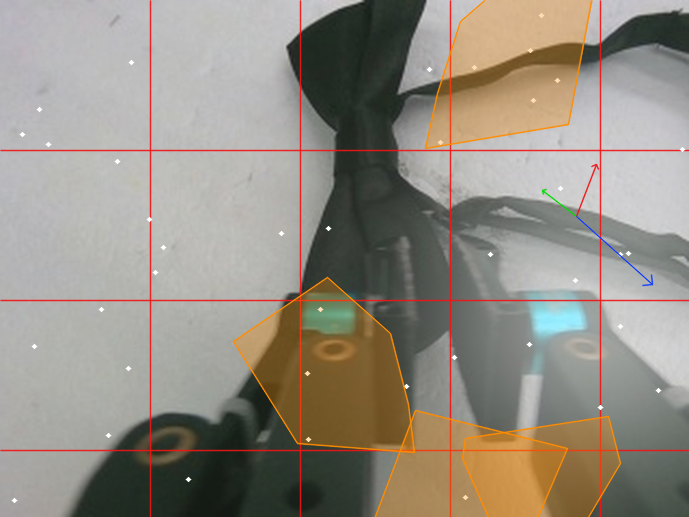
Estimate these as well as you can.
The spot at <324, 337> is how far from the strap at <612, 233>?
approx. 79 mm

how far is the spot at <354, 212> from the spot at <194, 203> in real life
approx. 59 mm

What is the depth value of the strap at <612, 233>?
approx. 107 mm

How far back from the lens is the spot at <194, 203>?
approx. 138 mm

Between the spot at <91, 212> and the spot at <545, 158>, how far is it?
approx. 131 mm

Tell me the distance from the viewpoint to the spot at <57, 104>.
approx. 157 mm

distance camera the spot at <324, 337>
approx. 70 mm

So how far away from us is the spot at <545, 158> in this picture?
approx. 126 mm

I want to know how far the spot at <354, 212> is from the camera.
approx. 101 mm

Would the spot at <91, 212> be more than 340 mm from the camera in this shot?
no

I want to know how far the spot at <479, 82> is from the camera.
approx. 132 mm

